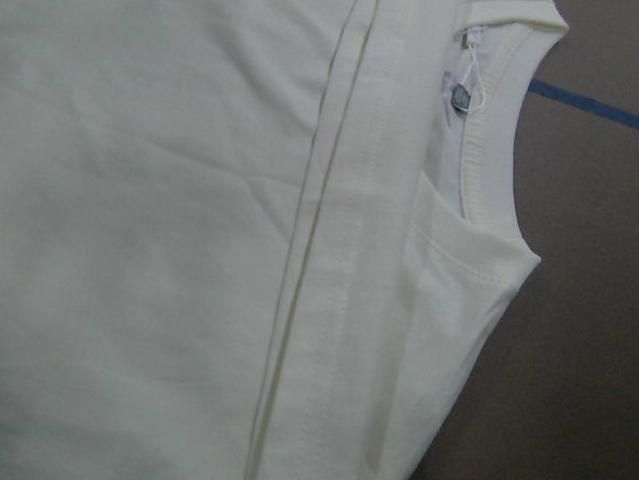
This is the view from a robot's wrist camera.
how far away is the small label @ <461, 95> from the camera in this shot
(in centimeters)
27.5 cm
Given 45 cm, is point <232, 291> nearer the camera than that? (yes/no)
Yes
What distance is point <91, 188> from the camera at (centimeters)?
21.4 cm
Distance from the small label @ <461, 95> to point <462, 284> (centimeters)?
11.0 cm
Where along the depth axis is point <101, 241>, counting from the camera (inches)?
8.1 in
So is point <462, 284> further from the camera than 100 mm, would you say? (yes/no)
Yes
